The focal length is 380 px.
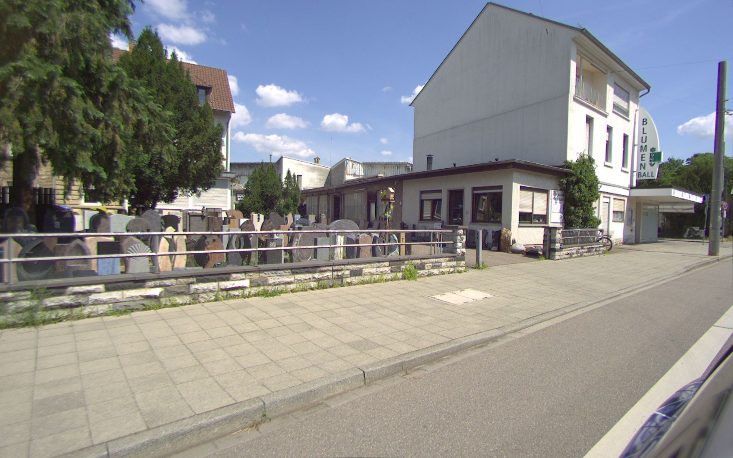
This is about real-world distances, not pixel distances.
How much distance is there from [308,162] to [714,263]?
1431 inches

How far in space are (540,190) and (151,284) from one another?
15.7 m

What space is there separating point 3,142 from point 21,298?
3069 millimetres

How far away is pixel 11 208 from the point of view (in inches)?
391

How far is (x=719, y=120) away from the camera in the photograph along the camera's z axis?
18476mm

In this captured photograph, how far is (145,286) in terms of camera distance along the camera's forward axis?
16.8ft

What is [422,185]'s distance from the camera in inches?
769

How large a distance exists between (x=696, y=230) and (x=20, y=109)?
47728mm

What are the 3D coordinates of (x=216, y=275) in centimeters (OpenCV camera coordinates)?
(-217, 73, 566)

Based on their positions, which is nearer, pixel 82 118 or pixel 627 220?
pixel 82 118

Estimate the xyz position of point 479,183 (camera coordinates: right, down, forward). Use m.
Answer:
(5.10, -1.72, 16.43)

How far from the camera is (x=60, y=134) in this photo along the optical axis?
21.2ft

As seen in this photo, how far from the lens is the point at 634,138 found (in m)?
24.2

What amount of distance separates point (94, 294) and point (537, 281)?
8.71 m

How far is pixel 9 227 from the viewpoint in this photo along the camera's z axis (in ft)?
27.3

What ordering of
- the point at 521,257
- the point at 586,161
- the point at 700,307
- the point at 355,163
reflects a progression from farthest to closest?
the point at 355,163, the point at 586,161, the point at 521,257, the point at 700,307

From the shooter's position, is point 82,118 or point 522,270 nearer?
point 82,118

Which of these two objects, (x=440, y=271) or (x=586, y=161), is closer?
(x=440, y=271)

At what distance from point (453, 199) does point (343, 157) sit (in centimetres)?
2159

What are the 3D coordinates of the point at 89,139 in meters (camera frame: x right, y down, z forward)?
(-5.52, -1.67, 7.70)

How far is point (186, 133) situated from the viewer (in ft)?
50.7

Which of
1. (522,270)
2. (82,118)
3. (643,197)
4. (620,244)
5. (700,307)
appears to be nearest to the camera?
(700,307)

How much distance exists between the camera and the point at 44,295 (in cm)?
436
